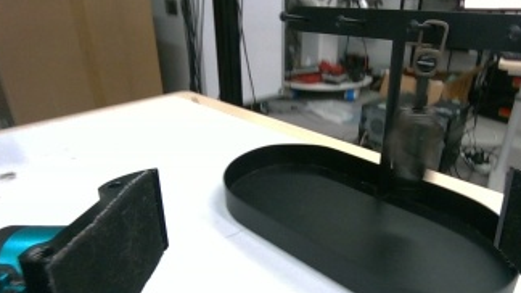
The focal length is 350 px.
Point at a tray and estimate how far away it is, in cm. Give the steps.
Position in the image: (397, 243)
Opposite edges: (224, 178), (514, 287)
Size in pixels = √((514 - 224)² + (287 - 178)²) = 310 px
Real size ≈ 28.8 cm
Distance from the camera = focal length × real size / size in pixels = 350 × 28.8 / 310 = 32.5 cm
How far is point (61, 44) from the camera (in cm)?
180.9
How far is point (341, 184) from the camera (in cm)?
41.7
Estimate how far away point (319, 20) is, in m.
0.347
